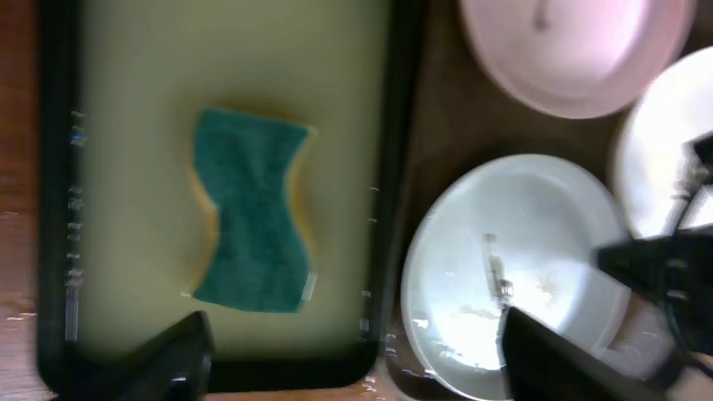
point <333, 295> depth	10.0 in
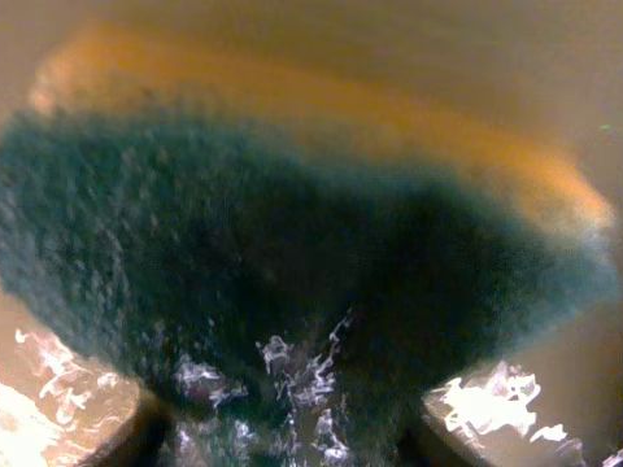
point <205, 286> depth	3.1 in
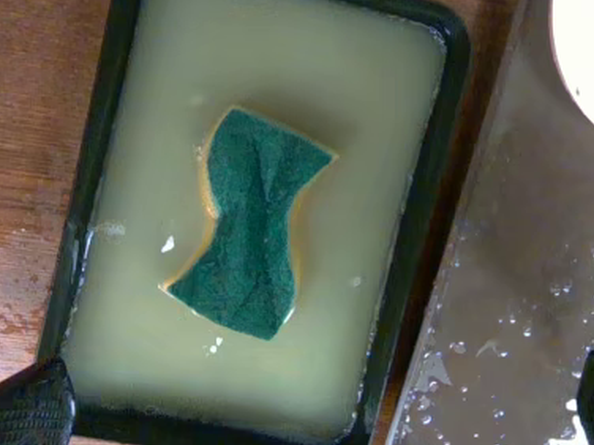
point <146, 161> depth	11.9 in
